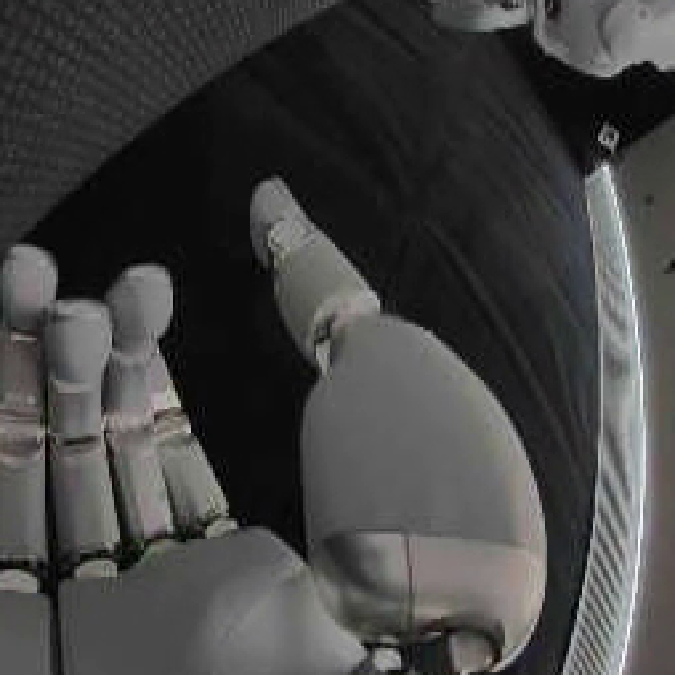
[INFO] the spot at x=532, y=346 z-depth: 1.186 meters
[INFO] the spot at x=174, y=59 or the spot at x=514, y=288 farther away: the spot at x=514, y=288
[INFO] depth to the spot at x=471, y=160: 1.227 meters
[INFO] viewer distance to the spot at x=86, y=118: 0.157 meters
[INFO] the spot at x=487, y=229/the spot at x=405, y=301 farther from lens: the spot at x=487, y=229
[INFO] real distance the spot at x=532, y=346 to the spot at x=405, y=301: 0.647 meters
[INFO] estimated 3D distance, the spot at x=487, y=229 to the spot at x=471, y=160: 0.227 meters
